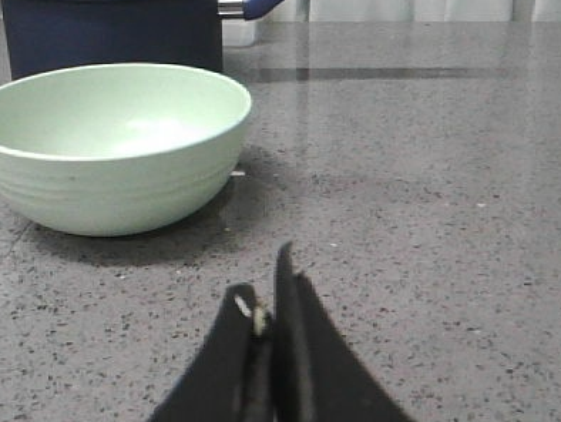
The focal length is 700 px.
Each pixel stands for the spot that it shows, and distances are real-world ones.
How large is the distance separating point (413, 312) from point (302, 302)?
18.8 cm

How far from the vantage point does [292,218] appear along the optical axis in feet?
1.152

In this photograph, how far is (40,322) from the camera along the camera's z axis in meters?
0.275

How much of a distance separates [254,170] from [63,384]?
0.615ft

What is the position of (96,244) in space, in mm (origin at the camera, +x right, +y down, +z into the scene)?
(-86, 15, 327)

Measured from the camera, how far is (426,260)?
1.045 feet

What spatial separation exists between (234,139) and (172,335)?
9.3 cm

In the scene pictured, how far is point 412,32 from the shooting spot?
0.706 meters

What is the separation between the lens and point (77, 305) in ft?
0.934

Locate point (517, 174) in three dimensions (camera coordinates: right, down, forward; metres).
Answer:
(0.133, -0.021, 0.400)

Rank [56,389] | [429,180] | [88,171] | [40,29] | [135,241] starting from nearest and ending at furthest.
[56,389] < [88,171] < [135,241] < [429,180] < [40,29]

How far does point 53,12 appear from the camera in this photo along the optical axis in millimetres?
438

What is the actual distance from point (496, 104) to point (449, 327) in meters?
0.275

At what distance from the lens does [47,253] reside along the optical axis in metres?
0.319

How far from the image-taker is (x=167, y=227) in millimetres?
343

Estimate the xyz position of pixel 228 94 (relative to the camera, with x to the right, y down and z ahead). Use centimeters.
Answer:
(-2.7, -6.1, 36.3)

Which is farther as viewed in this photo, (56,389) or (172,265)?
(172,265)

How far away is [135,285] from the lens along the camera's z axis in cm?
29.8

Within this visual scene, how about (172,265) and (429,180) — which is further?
(429,180)

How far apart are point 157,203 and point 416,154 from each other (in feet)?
0.610

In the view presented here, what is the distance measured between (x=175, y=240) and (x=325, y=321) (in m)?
0.239

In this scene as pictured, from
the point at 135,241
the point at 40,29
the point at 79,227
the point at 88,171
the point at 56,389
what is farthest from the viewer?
the point at 40,29

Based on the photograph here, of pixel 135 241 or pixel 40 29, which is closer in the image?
pixel 135 241
